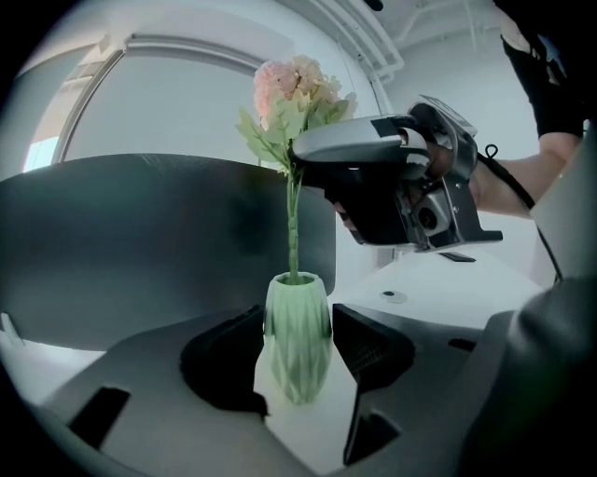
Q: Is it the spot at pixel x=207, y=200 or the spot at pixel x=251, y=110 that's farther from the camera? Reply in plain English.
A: the spot at pixel x=251, y=110
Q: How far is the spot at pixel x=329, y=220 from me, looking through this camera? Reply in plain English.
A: Depth: 27.6cm.
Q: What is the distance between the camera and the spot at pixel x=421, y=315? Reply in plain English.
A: About 19.0cm.
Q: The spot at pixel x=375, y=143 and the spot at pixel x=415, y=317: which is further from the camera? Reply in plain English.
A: The spot at pixel x=415, y=317 is deeper.
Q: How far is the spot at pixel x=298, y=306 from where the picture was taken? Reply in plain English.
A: It's about 8.2cm away.
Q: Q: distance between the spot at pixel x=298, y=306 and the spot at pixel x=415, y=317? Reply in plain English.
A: Around 25.5cm.
